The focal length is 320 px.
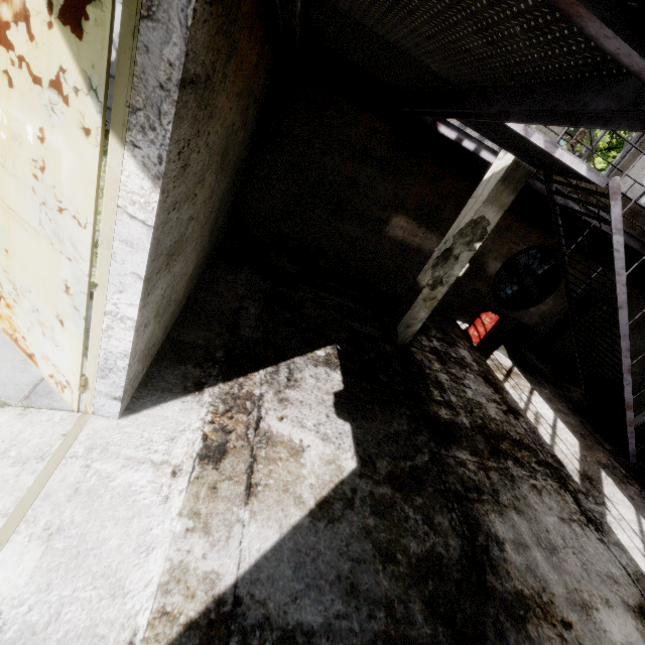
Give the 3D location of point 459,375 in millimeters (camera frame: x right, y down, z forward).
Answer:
(3093, 1198, 7305)

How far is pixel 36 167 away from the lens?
2252mm

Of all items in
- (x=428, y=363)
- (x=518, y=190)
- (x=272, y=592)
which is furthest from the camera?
(x=428, y=363)

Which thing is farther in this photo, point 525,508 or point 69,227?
point 525,508

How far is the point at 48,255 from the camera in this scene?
2502 mm

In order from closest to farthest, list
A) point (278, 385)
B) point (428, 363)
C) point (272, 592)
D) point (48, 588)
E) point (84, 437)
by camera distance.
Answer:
point (48, 588) < point (272, 592) < point (84, 437) < point (278, 385) < point (428, 363)

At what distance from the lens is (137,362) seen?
318 centimetres

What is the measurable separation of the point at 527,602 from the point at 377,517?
6.18 feet

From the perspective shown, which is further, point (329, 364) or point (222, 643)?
point (329, 364)

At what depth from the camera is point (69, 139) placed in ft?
6.57

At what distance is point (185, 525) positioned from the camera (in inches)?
108

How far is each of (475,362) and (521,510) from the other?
164 inches

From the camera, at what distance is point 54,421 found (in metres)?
2.98

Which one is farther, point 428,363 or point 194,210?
point 428,363

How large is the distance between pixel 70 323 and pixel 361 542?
3384 millimetres

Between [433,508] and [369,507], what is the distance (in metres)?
0.96

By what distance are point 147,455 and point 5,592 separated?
46.0 inches

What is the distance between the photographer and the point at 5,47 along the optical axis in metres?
2.05

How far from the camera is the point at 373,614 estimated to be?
9.25 ft

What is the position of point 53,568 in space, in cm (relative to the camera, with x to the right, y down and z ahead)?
(-184, 169, 221)

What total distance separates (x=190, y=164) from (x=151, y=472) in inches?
107

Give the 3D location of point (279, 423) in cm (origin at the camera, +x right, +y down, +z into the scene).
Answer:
(-54, 127, 403)

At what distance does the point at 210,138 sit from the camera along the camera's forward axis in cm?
295
